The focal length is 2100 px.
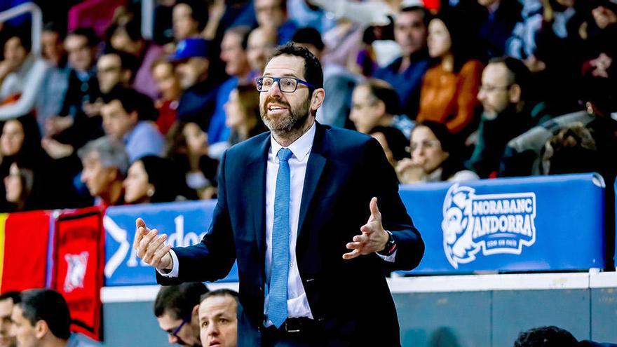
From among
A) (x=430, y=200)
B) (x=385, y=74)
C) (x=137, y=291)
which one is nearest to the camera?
(x=430, y=200)

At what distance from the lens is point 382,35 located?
15.8 meters

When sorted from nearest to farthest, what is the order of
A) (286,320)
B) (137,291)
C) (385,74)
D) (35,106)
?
1. (286,320)
2. (137,291)
3. (385,74)
4. (35,106)

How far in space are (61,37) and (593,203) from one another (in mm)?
12209

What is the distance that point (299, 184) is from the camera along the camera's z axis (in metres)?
7.24

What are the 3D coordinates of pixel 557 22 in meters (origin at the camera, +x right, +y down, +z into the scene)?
(1.61, -0.97, 13.56)

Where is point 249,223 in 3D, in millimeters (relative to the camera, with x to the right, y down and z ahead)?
(-203, 172, 7266)

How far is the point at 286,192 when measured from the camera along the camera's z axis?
7.16 metres

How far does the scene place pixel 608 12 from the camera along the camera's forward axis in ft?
42.8

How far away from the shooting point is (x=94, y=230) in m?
13.3

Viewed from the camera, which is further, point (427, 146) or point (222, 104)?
point (222, 104)

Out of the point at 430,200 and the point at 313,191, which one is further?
the point at 430,200

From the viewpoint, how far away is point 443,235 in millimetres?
10148

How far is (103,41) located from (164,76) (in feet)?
7.66

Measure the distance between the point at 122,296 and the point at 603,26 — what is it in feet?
11.2

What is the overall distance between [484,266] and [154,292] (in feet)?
9.94

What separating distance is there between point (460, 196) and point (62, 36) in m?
11.4

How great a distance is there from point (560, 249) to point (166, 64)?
9068mm

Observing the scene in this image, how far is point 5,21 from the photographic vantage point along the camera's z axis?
21.7 metres

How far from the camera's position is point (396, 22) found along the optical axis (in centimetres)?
1505

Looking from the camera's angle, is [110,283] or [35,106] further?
[35,106]

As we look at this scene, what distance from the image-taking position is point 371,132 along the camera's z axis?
46.1 feet

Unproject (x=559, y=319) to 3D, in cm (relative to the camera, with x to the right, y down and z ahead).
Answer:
(110, 64, 921)
